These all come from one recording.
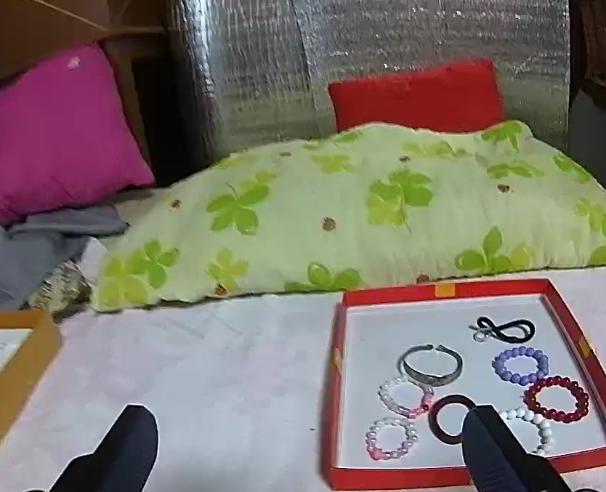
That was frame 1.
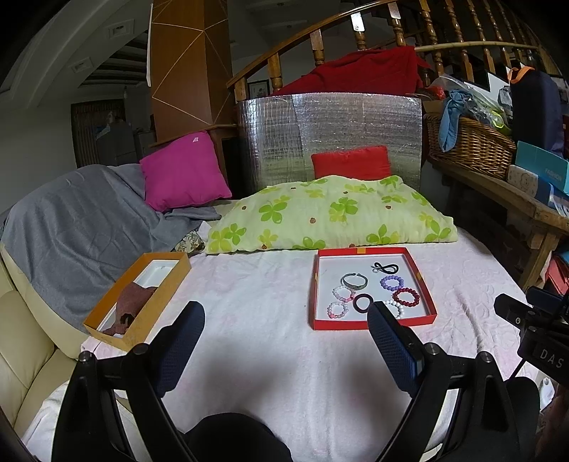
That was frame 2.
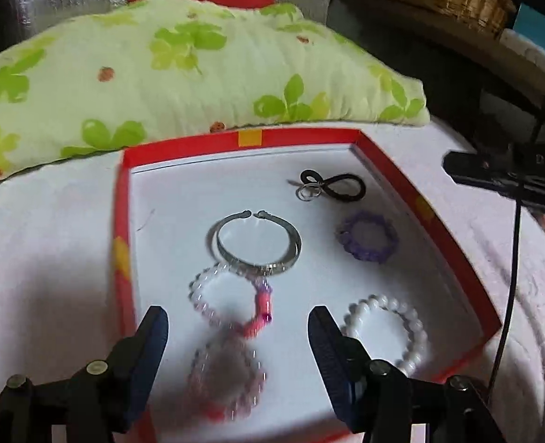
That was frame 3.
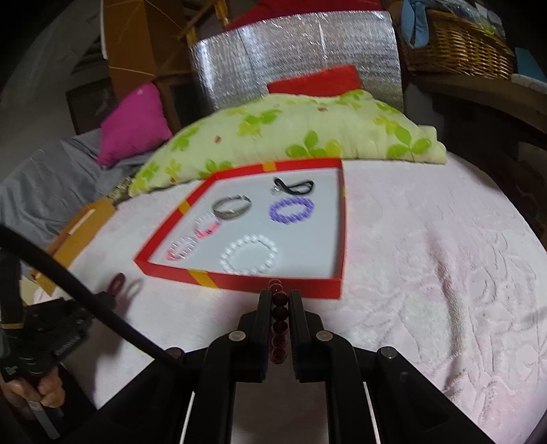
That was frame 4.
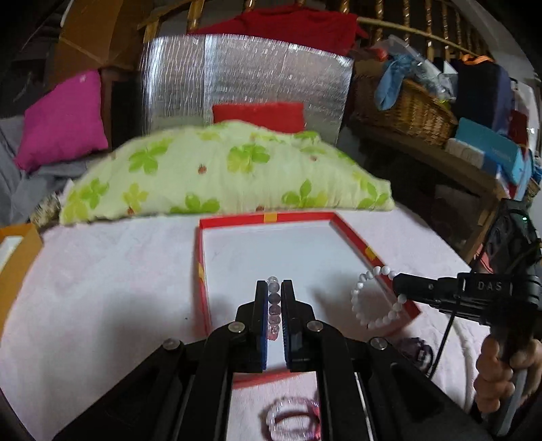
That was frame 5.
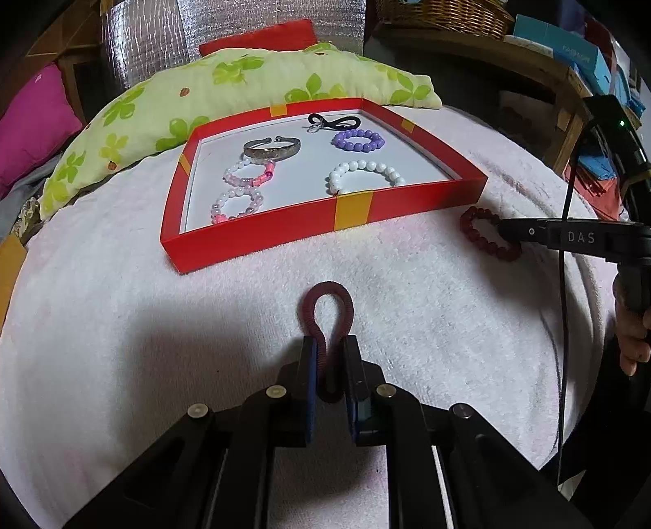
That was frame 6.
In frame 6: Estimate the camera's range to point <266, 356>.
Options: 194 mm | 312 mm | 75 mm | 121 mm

121 mm

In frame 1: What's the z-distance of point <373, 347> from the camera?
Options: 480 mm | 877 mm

480 mm

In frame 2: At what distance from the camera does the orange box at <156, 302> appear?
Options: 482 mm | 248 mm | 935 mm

482 mm

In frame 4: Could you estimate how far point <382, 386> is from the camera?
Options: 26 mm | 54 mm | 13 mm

54 mm

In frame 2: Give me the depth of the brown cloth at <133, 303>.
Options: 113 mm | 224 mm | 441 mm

441 mm

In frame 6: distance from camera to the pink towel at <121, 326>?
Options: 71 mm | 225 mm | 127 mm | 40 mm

127 mm

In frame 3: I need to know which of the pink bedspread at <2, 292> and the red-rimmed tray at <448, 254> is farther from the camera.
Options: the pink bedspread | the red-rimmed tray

the red-rimmed tray

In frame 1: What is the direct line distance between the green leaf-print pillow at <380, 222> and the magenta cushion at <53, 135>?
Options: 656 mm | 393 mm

656 mm

